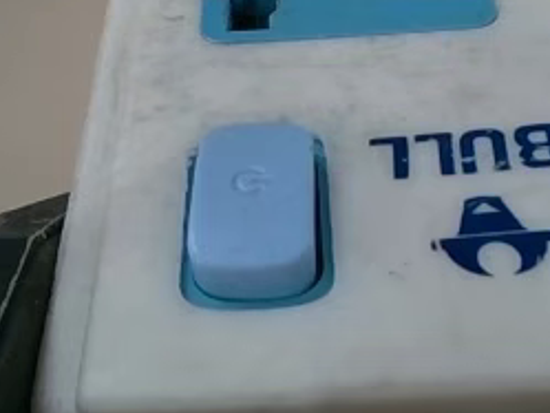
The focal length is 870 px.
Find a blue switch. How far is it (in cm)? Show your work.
Location: (252, 239)
Endpoints: (188, 213), (316, 213)
Size in pixels = 316 - 188 = 128 px
Physical size ≈ 1.1 cm
Depth = focal length * physical size / size in pixels = 870 * 1.1 / 128 = 7.5 cm
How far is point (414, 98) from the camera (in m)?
0.08
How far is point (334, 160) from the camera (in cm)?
7.8
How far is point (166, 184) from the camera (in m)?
0.08
